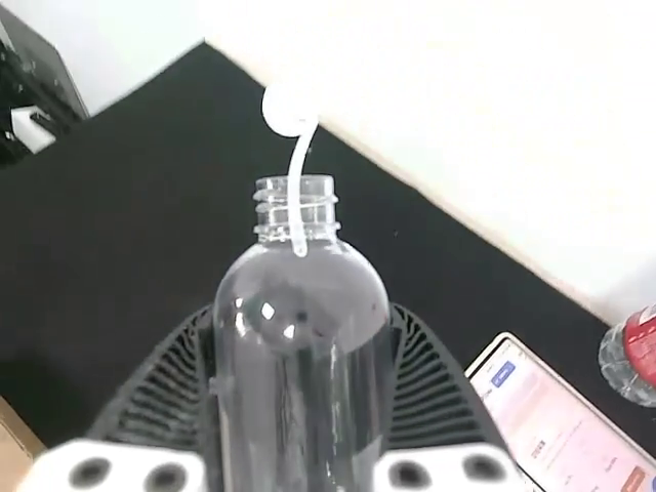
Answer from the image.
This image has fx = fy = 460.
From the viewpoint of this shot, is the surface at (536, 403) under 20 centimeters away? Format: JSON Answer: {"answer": false}
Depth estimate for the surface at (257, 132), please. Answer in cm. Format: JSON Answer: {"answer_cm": 44.6}
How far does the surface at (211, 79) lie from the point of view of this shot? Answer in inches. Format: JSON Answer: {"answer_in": 18.7}
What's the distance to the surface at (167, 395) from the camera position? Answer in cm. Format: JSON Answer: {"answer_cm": 9.5}
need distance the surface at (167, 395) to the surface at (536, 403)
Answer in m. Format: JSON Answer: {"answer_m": 0.307}
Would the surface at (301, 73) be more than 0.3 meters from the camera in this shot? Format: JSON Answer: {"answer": true}
